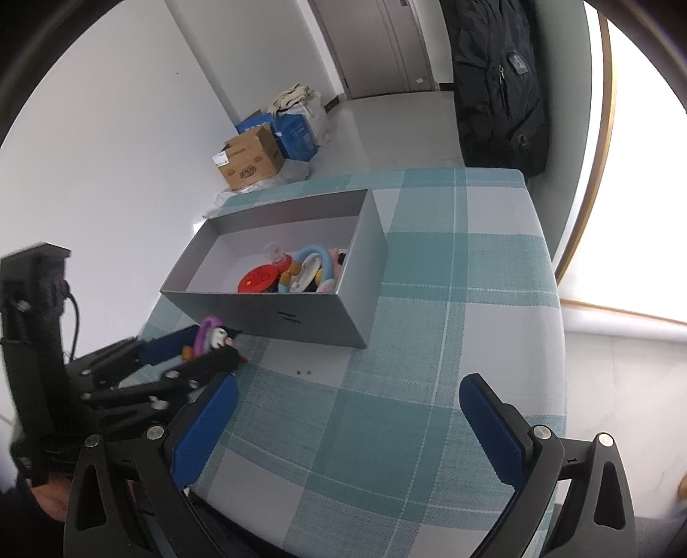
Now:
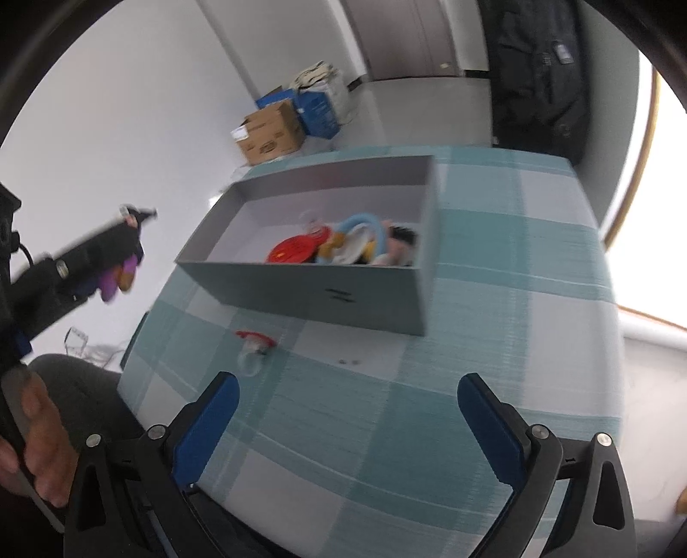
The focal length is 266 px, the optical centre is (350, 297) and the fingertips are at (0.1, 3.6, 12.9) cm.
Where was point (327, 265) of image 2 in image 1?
[279, 294]
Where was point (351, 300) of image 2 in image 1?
[298, 321]
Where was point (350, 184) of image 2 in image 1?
[304, 218]
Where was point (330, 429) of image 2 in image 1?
[290, 429]
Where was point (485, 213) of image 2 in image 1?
[429, 233]
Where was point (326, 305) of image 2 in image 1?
[283, 326]
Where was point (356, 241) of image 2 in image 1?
[309, 269]
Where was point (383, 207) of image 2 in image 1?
[333, 236]
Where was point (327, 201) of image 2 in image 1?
[288, 233]
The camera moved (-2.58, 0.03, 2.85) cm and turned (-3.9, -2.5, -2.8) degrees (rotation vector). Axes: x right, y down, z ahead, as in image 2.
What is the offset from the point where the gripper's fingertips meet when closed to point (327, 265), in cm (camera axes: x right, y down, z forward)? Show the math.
Match in image 1: (279, 294)
Lens distortion: too large to triangulate
Estimated depth ≈ 11.6 cm
Right of the camera = (x − centre x) × depth ÷ focal length = (327 − 350) × 11.6 ÷ 266 = -1.0 cm
Down from the camera = (y − centre y) × depth ÷ focal length = (265 − 297) × 11.6 ÷ 266 = -1.4 cm
From the fingertips = (right, down, depth) − fingertips = (-1.0, -1.4, 11.6) − (0.1, 3.6, 12.9) = (-1.1, -5.0, -1.3) cm
Between the fingers? no
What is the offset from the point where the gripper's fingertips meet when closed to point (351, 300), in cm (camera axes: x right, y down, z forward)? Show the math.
Match in image 1: (298, 321)
Lens distortion: small
Corrected for the turn = (298, 321) rotated by (3.9, 2.5, 2.8) degrees = (309, 300)
Parallax in x = 309 − 351 = -42 px
Pixels from centre = 309 − 350 = -41 px
Depth = (focal length × move right − pixels from centre × move ahead) ÷ parallax = (266 × (-2.58) − (-41) × 2.85) ÷ (-42) = (-686.28 − (-116.85)) ÷ (-42) = -569.43 ÷ (-42) = 13.6 cm
Right of the camera = (x − centre x) × depth ÷ focal length = (351 − 350) × 13.6 ÷ 266 = 0.1 cm
Down from the camera = (y − centre y) × depth ÷ focal length = (300 − 297) × 13.6 ÷ 266 = 0.2 cm
From the fingertips = (right, down, depth) − fingertips = (0.1, 0.2, 13.6) − (0.1, 3.6, 12.9) = (0.0, -3.4, 0.7) cm
Between the fingers? no
